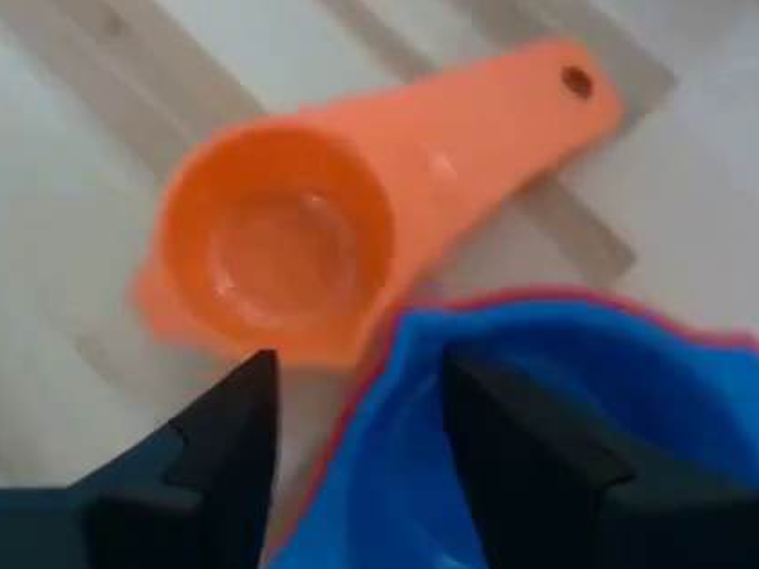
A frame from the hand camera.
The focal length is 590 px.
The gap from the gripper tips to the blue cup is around 59 mm.
